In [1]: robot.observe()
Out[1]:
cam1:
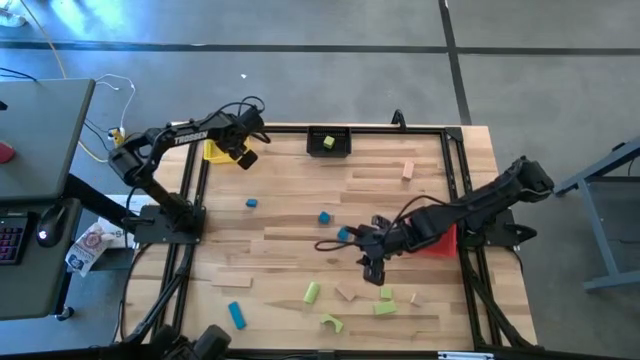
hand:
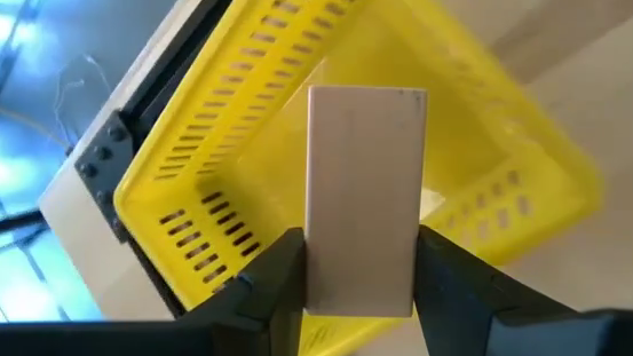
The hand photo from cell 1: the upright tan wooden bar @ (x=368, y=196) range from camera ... 3.7in.
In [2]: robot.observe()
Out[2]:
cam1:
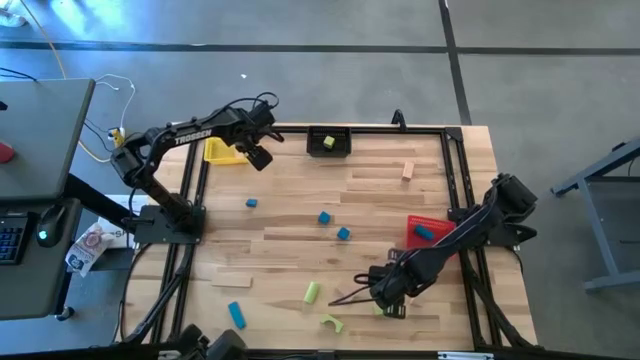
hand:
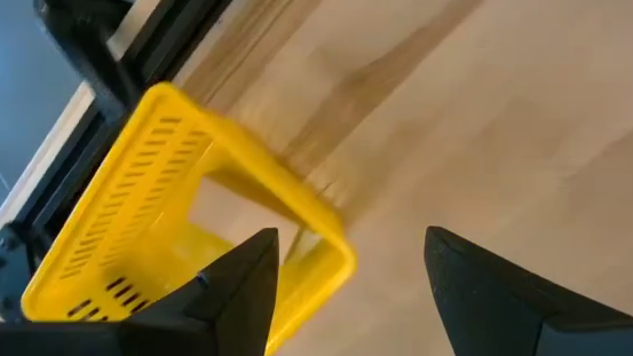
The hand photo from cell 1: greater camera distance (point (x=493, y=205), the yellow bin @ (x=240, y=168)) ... The yellow bin @ (x=240, y=168).
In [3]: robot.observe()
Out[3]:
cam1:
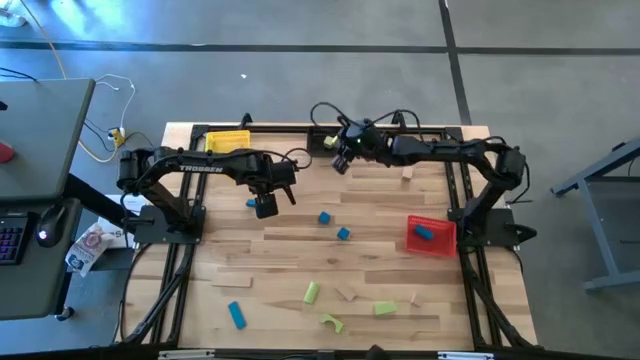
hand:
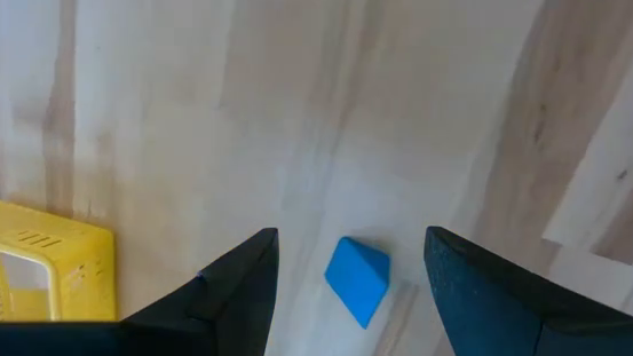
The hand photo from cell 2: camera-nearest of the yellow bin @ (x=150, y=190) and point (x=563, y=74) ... Point (x=563, y=74).
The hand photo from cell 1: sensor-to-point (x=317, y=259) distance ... 3.8in.
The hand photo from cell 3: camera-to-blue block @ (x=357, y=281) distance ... 7.6in.
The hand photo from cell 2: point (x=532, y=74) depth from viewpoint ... 6.6in.
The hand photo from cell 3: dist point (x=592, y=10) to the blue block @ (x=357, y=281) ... 6.3in.
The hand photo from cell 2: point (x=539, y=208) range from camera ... 7.0in.
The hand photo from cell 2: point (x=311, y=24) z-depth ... 7.5in.
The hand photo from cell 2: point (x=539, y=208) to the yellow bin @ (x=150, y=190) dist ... 8.0in.
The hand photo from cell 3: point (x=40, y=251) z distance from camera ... 7.7in.
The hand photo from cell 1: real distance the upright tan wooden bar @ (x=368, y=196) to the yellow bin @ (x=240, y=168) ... 4.9in.
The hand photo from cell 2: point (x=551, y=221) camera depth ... 6.9in.
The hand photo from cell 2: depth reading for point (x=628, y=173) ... 6.5in.
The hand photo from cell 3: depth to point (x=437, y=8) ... 6.4in.
